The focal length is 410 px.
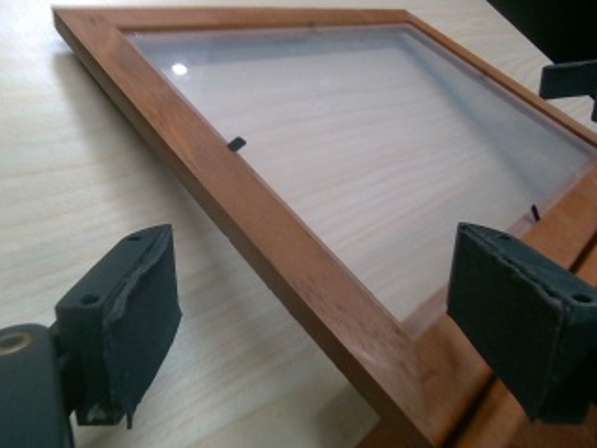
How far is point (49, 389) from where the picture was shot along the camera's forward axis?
4.9 centimetres

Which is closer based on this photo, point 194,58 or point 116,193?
point 116,193

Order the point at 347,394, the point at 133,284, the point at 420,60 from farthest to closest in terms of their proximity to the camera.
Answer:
1. the point at 420,60
2. the point at 347,394
3. the point at 133,284

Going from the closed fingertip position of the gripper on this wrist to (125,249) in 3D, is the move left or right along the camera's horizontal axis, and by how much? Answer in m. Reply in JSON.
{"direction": "left", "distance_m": 0.037}

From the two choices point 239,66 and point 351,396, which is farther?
point 239,66

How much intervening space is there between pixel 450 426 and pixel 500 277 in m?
0.032

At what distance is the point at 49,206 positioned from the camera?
12.6 centimetres

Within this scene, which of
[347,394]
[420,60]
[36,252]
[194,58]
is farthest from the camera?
[420,60]

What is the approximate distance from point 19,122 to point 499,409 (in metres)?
0.168

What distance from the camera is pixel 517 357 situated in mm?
76

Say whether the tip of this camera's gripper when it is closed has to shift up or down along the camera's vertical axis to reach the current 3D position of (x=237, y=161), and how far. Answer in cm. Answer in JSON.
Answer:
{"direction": "up", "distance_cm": 2.7}

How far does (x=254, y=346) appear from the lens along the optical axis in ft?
0.439

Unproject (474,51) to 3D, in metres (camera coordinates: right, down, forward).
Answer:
(0.167, -0.164, 0.393)

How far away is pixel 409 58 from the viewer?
0.296 meters

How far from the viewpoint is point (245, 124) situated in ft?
0.592

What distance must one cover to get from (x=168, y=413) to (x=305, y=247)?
0.200 feet

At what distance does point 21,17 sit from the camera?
0.163m

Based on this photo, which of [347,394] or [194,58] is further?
[194,58]

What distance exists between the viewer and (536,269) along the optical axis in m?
0.077

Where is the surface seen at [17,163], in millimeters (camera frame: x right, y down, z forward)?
(-94, -20, 129)

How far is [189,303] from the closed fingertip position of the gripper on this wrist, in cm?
4.6

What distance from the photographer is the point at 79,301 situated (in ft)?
0.197

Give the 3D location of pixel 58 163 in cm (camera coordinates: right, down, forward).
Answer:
(-8.4, -2.1, 13.6)

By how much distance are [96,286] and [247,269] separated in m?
0.085

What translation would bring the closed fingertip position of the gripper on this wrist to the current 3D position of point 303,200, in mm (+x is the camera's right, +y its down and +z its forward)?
(-1, -17, 54)

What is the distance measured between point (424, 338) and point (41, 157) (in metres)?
0.133

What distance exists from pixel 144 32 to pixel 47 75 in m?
0.049
